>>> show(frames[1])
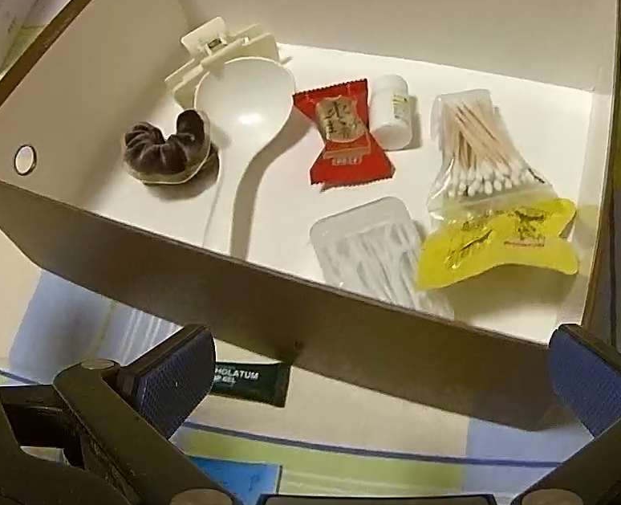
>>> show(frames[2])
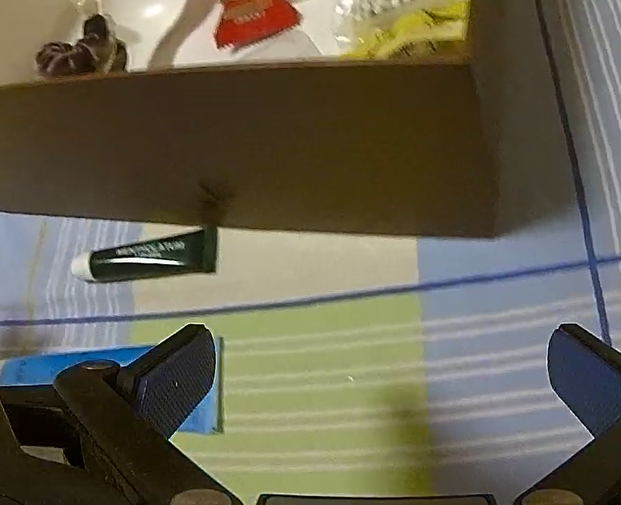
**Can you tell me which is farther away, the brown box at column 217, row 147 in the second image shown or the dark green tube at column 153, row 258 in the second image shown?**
The dark green tube

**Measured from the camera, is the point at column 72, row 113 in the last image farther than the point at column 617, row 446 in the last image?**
Yep

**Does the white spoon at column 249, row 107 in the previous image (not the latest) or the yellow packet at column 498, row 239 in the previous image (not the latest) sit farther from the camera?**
The white spoon

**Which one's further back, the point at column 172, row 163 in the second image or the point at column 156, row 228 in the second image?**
The point at column 156, row 228 in the second image

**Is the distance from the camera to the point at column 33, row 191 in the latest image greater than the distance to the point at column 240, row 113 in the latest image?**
Yep

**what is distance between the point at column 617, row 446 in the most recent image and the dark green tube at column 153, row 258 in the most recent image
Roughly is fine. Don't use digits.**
Twenty-six centimetres

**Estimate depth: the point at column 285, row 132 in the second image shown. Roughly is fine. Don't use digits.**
Twenty centimetres

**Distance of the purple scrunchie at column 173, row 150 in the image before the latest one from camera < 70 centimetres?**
Yep

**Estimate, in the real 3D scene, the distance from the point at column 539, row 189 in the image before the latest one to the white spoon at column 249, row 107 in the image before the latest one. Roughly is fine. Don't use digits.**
Twenty centimetres

